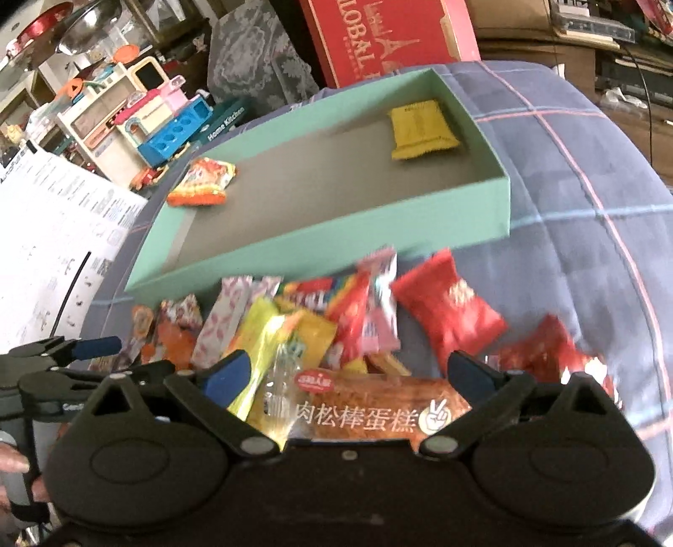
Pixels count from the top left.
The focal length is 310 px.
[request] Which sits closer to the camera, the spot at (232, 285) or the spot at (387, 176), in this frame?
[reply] the spot at (232, 285)
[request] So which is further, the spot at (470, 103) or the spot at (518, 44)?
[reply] the spot at (518, 44)
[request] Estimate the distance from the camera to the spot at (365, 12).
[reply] approx. 45.7cm
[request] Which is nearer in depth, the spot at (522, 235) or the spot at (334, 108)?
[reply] the spot at (522, 235)
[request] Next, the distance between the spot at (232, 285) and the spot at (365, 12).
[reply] approx. 59.4cm
